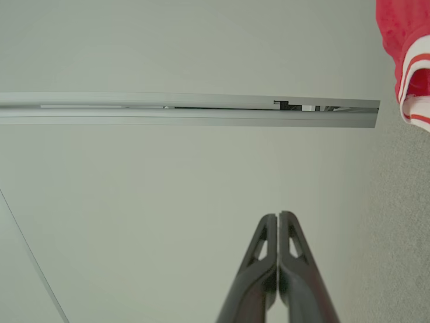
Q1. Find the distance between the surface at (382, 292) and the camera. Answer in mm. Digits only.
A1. 269

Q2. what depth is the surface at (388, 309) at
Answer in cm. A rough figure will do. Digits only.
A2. 25

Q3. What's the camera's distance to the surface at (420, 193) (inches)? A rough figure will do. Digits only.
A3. 8

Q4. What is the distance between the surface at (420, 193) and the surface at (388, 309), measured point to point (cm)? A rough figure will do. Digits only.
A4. 13

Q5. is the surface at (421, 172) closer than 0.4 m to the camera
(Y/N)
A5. Y

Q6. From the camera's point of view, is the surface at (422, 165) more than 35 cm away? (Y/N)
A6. N

